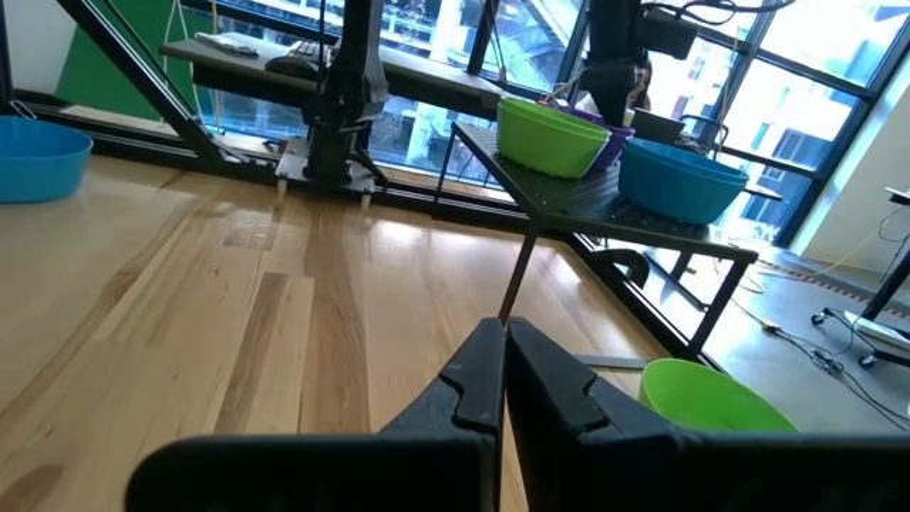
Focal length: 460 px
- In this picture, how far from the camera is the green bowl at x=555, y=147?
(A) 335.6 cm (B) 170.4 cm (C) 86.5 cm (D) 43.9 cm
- (D) 43.9 cm
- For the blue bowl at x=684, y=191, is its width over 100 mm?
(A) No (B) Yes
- (A) No
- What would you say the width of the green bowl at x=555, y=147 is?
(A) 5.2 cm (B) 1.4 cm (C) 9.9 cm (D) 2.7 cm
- (A) 5.2 cm
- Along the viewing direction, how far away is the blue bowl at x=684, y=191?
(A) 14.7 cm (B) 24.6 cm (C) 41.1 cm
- (C) 41.1 cm
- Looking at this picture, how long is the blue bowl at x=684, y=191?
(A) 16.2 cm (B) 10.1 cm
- (B) 10.1 cm
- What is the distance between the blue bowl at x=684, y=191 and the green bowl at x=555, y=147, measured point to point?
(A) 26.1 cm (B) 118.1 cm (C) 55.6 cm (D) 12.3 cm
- (D) 12.3 cm
